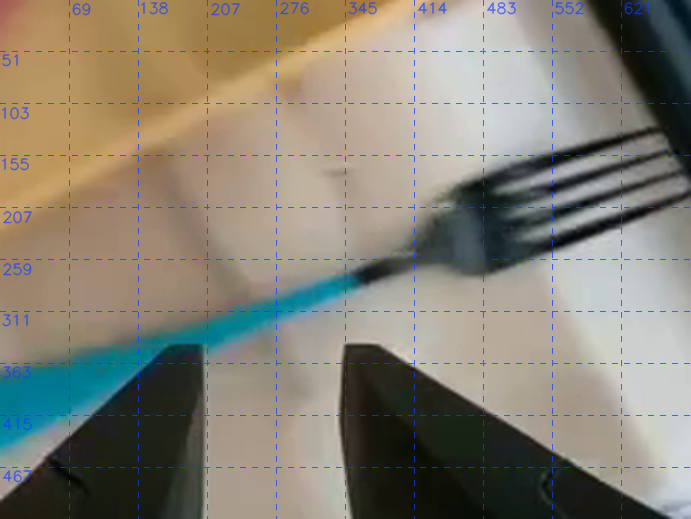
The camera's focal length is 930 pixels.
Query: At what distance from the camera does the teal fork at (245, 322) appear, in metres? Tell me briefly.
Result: It's 0.229 meters away.
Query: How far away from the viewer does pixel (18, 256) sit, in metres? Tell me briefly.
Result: 0.213 meters from the camera.
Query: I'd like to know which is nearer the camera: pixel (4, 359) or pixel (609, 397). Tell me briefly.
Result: It's pixel (4, 359).
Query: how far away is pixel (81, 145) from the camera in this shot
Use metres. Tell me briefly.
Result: I'd estimate 0.217 meters.
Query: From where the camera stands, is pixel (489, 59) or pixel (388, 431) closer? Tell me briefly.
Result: Pixel (388, 431).
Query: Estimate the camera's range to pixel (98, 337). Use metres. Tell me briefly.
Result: It's 0.220 meters away.
